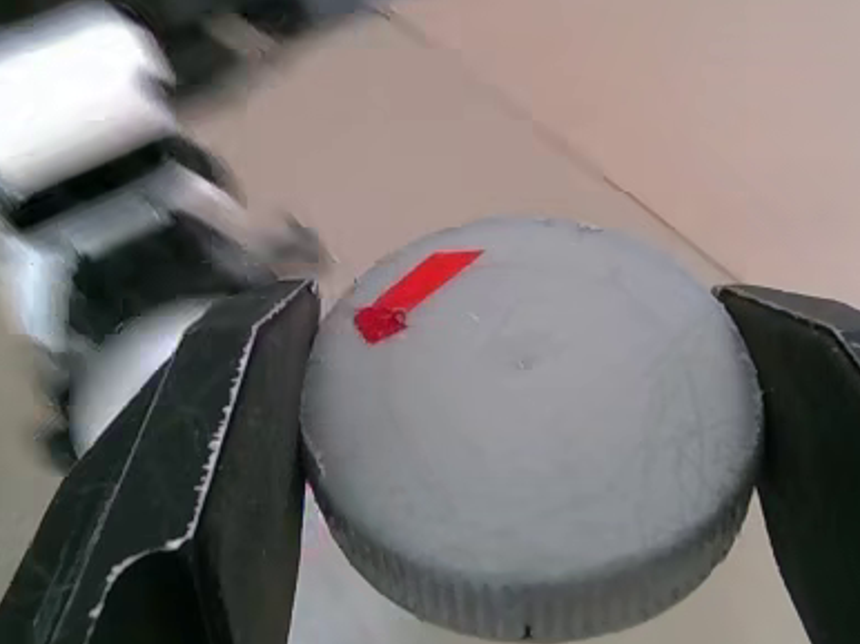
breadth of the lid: 44 mm
